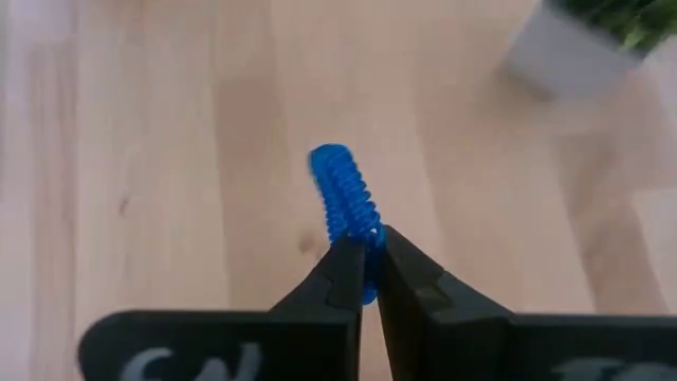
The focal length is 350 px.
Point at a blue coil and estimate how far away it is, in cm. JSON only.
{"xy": [353, 217], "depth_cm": 10.0}
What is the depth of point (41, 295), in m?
0.21
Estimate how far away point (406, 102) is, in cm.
24.9
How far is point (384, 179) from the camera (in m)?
0.24
